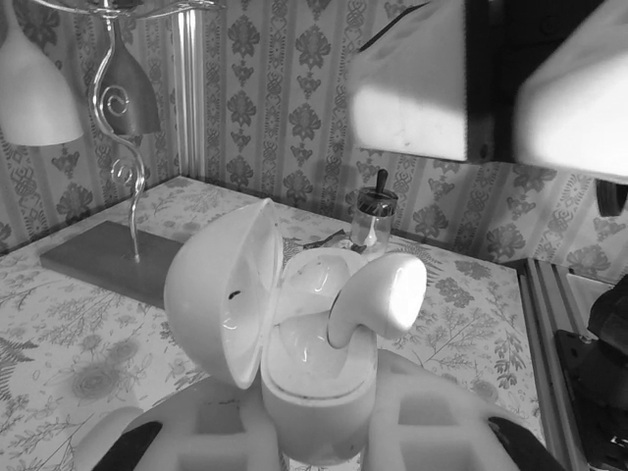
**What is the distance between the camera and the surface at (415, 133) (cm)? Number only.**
12.3

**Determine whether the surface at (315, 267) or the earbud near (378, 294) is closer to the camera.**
earbud near (378, 294)

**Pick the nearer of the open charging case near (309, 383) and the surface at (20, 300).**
open charging case near (309, 383)

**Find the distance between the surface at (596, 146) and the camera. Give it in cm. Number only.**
7.0

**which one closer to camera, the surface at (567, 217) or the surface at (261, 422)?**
surface at (261, 422)

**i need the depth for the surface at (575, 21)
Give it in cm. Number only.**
12.1

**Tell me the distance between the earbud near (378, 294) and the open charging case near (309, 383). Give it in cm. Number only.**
1.8

